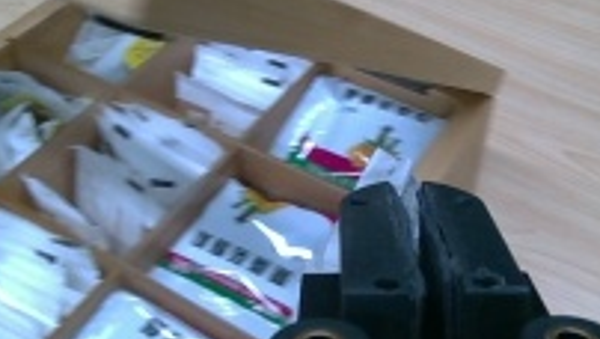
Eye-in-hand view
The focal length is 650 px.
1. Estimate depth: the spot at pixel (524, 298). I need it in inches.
I'd estimate 2.9 in.
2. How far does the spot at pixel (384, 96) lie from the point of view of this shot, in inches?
Maybe 11.6 in.
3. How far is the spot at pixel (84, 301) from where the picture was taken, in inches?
Close to 8.8 in.
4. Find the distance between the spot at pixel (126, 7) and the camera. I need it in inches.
Maybe 3.0 in.
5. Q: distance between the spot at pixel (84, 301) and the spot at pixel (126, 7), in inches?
Around 6.6 in, point to point.
